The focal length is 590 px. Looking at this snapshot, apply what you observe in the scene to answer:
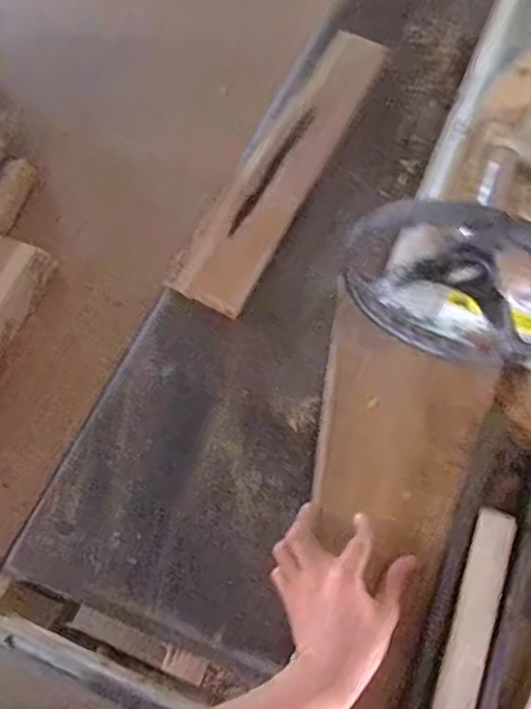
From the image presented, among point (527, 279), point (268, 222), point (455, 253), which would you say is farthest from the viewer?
point (268, 222)

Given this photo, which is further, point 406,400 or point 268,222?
point 268,222

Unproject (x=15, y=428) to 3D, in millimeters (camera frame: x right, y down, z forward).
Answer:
(-281, 83, 666)

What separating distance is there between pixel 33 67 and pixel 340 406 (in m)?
1.083

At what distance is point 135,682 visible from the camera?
1.841ft

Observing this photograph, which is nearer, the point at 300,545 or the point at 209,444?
the point at 300,545

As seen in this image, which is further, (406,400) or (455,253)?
(406,400)

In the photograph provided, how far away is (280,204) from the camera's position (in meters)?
0.743

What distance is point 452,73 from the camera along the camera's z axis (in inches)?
34.30

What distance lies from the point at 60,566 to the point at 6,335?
27.5 centimetres

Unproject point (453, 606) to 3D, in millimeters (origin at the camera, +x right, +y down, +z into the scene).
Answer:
(172, 231, 521)

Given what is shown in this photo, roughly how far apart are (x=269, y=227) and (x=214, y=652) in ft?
1.578

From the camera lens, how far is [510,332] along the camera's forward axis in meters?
0.506

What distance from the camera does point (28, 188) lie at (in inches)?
32.11

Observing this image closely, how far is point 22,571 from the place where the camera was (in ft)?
1.956

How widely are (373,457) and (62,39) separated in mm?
1167

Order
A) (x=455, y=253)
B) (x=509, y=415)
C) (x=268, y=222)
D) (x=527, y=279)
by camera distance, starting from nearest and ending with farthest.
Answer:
(x=455, y=253) < (x=527, y=279) < (x=509, y=415) < (x=268, y=222)

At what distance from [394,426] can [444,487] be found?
80mm

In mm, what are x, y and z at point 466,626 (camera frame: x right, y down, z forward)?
(178, 242, 504)

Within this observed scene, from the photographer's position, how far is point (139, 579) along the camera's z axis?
58.4 cm

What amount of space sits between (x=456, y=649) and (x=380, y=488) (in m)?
0.160

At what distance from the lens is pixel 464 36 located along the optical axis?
2.923ft

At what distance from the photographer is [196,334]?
2.265ft
